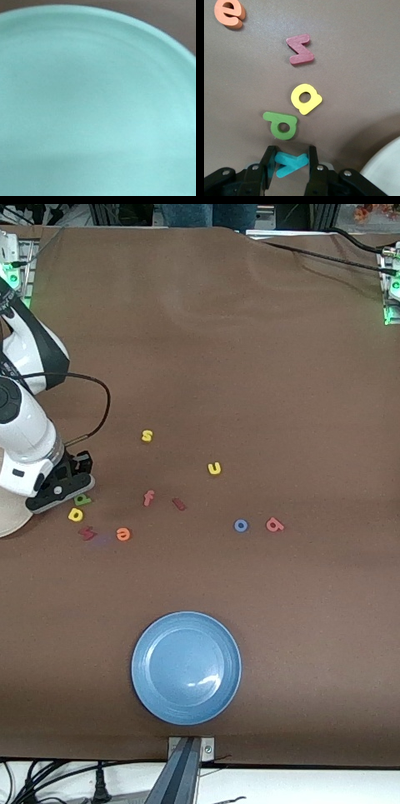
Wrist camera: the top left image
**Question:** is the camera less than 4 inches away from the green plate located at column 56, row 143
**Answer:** no

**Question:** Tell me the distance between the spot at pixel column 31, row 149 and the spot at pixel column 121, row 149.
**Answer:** That's roughly 2 inches.

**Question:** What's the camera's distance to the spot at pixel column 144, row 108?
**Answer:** It's roughly 9 inches from the lens.

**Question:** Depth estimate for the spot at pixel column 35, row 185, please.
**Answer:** Close to 9 inches.

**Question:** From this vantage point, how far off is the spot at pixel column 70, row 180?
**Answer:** 9 inches from the camera.

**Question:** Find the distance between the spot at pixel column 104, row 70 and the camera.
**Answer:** Its depth is about 8 inches.

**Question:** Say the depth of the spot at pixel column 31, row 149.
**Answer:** About 8 inches from the camera.

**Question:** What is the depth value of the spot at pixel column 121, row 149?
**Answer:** Looks like 9 inches.

